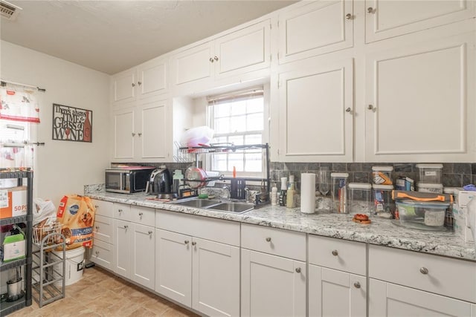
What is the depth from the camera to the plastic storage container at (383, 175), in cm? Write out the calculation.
Edge pixels: (371, 169), (393, 169)
Real size parallel to the image plane ≈ 14.7 cm
Size in pixels = 393 - 371 = 22 px
Focal length ≈ 220 px
Distance from the camera = focal length * real size / size in pixels = 220 * 14.7 / 22 = 147.0 cm
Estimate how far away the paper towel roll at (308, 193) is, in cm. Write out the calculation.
Edge pixels: (308, 172), (308, 214)
Real size parallel to the image plane ≈ 29.3 cm
Size in pixels = 214 - 172 = 42 px
Distance from the camera = focal length * real size / size in pixels = 220 * 29.3 / 42 = 153.5 cm
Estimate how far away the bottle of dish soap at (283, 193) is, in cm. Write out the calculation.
Edge pixels: (284, 176), (282, 206)
Real size parallel to the image plane ≈ 24.4 cm
Size in pixels = sqrt((284 - 282)^2 + (206 - 176)^2) = 30 px
Distance from the camera = focal length * real size / size in pixels = 220 * 24.4 / 30 = 178.9 cm
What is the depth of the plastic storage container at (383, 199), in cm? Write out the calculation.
Edge pixels: (382, 184), (385, 218)
Real size parallel to the image plane ≈ 22.7 cm
Size in pixels = sqrt((385 - 382)^2 + (218 - 184)^2) = 34 px
Distance from the camera = focal length * real size / size in pixels = 220 * 22.7 / 34 = 146.9 cm
